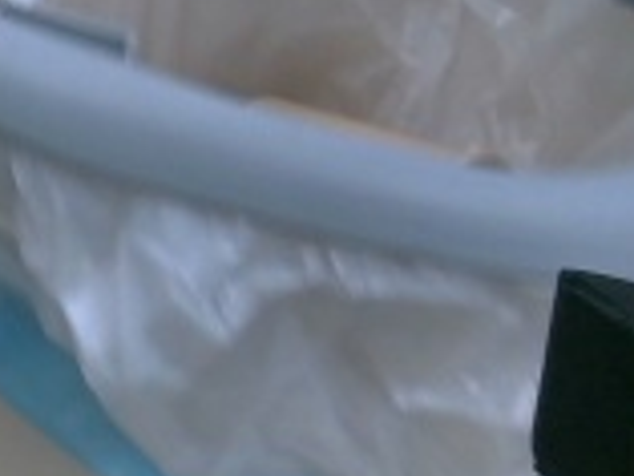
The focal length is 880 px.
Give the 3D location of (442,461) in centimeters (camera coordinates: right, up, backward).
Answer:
(2.4, -4.5, -18.3)

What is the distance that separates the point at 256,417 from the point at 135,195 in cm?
5.3

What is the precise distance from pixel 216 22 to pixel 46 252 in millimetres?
202

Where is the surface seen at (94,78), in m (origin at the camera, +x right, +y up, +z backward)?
(-0.034, 0.025, -0.132)

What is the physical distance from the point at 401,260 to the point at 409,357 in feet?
0.080

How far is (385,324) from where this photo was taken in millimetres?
149

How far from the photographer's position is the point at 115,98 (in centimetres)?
13.1

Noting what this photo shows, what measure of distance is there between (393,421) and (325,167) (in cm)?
6.0

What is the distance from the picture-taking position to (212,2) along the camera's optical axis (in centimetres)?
31.7

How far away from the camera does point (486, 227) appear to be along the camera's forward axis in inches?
5.47

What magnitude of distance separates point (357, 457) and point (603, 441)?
0.290 feet

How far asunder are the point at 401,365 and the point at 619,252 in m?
0.039

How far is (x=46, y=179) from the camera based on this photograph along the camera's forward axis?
13.3cm

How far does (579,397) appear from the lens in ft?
0.329

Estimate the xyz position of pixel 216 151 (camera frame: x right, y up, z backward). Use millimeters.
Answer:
(-16, 13, -132)

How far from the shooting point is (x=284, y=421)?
16.7 cm

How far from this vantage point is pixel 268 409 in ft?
0.535

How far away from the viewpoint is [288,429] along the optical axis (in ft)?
0.553
